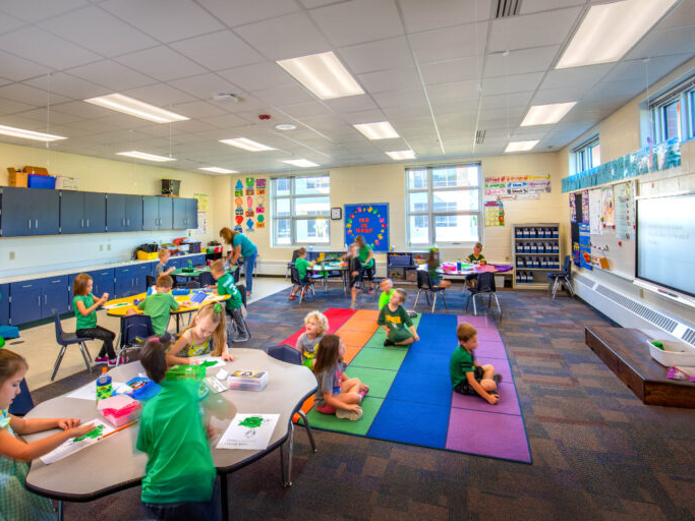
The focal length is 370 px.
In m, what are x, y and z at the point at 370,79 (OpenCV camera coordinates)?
(0.26, -2.04, 4.24)

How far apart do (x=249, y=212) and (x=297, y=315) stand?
6.03 m

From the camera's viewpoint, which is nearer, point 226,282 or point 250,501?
point 250,501

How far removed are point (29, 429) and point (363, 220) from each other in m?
9.43

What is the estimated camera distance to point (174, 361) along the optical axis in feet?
7.50

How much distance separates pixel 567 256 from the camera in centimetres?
814

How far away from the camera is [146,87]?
4146 mm

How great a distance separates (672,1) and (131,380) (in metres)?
4.77

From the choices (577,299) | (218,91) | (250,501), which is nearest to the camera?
(250,501)

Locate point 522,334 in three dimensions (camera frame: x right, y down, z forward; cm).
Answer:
(250, 106, 549)

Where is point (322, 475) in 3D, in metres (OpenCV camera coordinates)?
(-0.17, 1.42, 2.47)

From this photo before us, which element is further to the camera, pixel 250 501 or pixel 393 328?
pixel 393 328

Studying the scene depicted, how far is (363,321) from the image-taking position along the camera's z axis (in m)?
6.38

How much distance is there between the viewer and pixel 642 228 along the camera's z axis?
4.94 m

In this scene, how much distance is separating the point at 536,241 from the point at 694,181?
216 inches

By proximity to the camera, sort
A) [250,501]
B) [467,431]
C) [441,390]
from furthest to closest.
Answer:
[441,390] → [467,431] → [250,501]

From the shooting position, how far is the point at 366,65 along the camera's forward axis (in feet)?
12.6

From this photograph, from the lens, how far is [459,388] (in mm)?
3624

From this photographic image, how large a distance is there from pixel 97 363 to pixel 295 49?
4.24 meters

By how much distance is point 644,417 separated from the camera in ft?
10.5

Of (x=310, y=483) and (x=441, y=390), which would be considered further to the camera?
(x=441, y=390)

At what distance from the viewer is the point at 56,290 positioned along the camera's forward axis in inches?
257

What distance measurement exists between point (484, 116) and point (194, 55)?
431 centimetres
